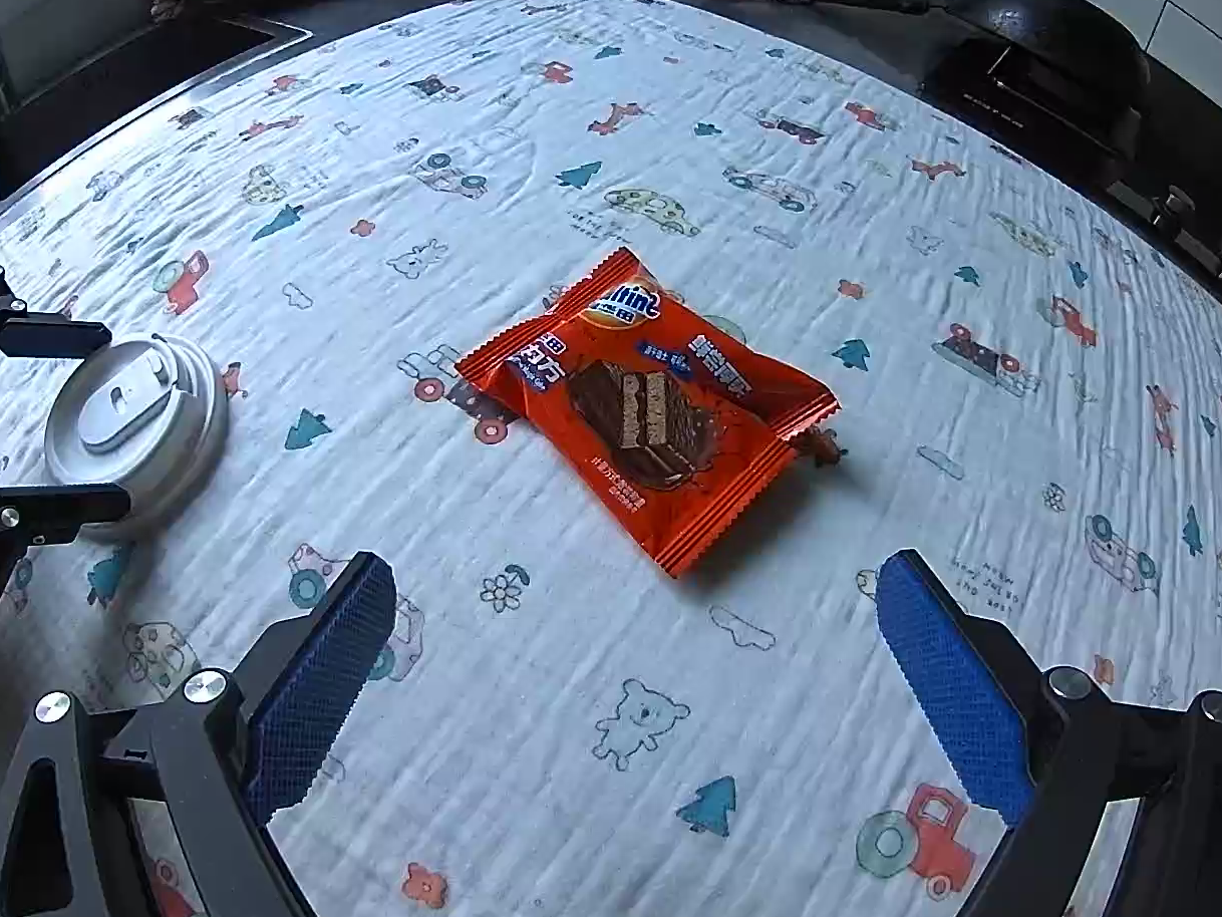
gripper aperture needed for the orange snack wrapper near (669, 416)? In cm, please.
It measures about 6.5 cm.
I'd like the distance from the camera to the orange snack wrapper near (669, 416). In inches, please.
Depth: 7.9 in.
